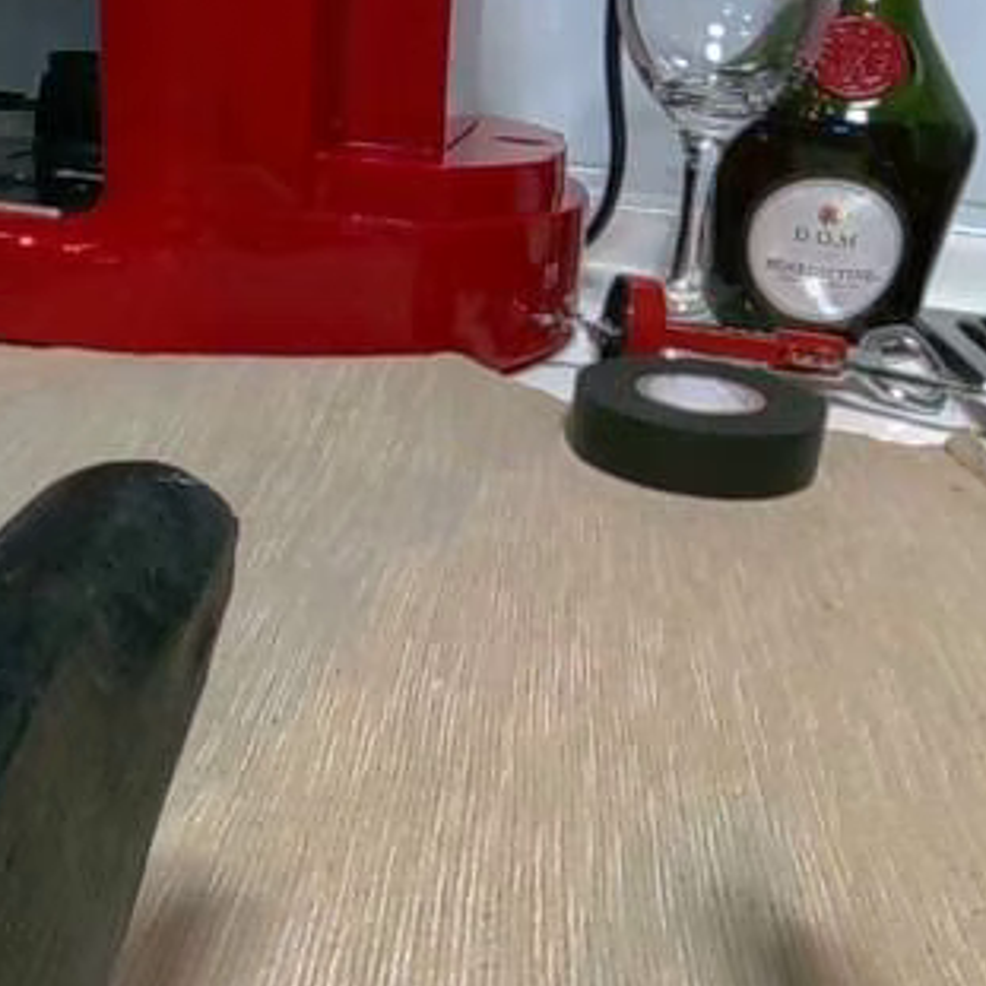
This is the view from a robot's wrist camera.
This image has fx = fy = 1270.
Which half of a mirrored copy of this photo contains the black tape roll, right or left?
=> Left.
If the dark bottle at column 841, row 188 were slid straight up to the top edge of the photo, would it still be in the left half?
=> No.
